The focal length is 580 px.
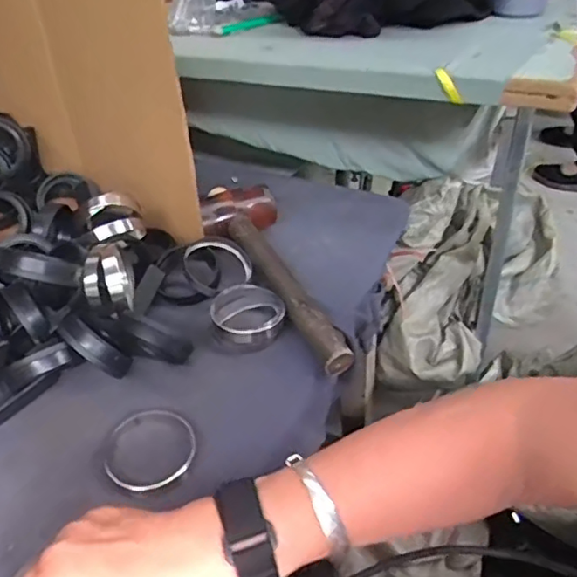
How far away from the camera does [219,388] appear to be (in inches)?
20.16

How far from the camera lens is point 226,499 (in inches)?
12.93

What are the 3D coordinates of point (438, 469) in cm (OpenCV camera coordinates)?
(8.9, 10.7, 34.8)

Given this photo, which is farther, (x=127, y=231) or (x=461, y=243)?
(x=461, y=243)

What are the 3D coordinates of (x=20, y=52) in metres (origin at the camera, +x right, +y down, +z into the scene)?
(-0.314, -0.276, 0.659)

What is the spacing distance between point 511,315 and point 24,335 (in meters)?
0.734

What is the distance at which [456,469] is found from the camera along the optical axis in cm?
34.6

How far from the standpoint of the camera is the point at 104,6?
1.759 feet

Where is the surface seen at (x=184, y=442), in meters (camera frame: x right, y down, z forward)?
(-0.085, 0.125, 0.471)

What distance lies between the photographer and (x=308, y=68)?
1.987 feet

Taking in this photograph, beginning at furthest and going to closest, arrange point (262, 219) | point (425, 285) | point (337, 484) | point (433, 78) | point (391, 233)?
point (425, 285) → point (391, 233) → point (262, 219) → point (433, 78) → point (337, 484)

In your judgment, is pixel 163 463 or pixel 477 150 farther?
pixel 477 150

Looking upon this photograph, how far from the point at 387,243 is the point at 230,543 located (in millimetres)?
490

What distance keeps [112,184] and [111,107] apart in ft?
0.358

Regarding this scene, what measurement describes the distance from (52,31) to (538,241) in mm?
758

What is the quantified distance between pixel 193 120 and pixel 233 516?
24.50 inches

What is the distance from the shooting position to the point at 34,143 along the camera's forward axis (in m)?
0.729

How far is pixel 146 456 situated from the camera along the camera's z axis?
0.462 m

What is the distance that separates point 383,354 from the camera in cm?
90.8

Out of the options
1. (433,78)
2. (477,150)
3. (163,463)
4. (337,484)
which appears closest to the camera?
(337,484)

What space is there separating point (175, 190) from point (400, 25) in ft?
1.082

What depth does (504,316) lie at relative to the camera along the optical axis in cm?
93.1

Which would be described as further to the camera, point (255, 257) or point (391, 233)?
point (391, 233)
